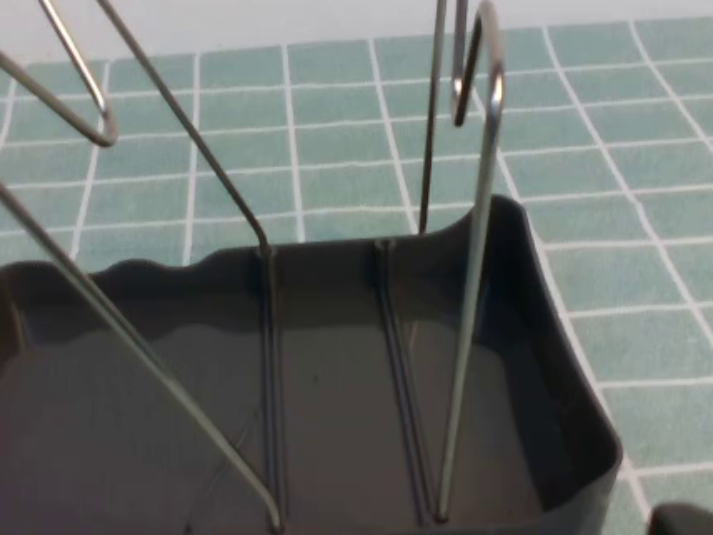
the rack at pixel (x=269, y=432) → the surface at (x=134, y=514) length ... 0.056 meters
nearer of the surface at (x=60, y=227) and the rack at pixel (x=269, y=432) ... the rack at pixel (x=269, y=432)
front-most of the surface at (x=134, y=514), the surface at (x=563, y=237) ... the surface at (x=134, y=514)
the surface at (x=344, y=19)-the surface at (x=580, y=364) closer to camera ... the surface at (x=580, y=364)
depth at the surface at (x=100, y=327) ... 0.402 meters
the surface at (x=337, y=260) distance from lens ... 0.418 meters
